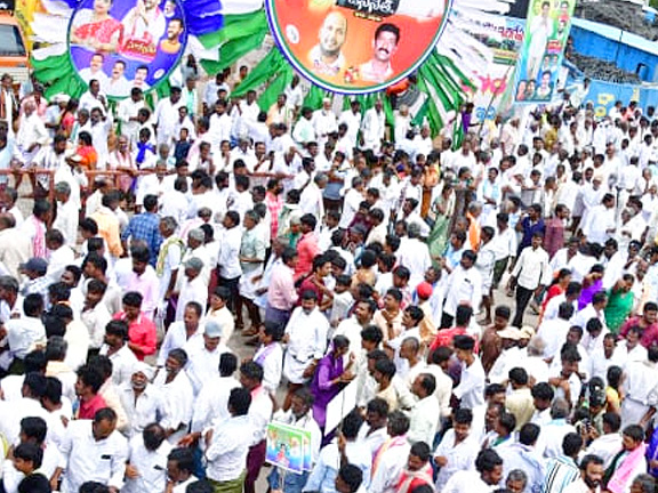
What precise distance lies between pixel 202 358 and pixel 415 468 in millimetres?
1710

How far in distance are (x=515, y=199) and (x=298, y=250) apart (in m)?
5.51

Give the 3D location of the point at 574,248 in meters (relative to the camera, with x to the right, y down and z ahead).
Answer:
(2.64, 0.01, 11.36)

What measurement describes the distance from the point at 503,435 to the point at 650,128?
618 inches

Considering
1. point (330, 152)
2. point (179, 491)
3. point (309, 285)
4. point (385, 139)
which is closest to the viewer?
point (179, 491)

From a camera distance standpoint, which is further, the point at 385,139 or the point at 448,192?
the point at 385,139

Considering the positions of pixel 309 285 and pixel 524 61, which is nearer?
pixel 309 285

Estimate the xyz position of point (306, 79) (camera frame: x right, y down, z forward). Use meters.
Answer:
(-0.20, -1.65, 10.92)

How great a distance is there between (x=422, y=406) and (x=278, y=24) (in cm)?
488

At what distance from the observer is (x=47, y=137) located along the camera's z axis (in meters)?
12.3

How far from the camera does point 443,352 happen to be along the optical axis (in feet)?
24.7

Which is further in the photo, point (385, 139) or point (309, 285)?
point (385, 139)

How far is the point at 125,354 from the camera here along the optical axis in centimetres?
689

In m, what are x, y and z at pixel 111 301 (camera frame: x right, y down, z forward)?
(-1.62, 0.43, 8.30)

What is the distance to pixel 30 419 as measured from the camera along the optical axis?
565 centimetres

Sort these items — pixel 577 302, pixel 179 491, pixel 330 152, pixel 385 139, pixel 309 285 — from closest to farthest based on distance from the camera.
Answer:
pixel 179 491 < pixel 309 285 < pixel 577 302 < pixel 330 152 < pixel 385 139

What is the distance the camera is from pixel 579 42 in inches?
1464

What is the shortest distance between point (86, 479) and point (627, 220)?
10.3m

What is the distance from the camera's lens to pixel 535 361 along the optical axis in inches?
322

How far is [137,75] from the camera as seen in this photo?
13.0 meters

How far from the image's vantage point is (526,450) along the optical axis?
267 inches

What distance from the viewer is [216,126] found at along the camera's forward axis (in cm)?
1418

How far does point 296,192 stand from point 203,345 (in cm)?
434
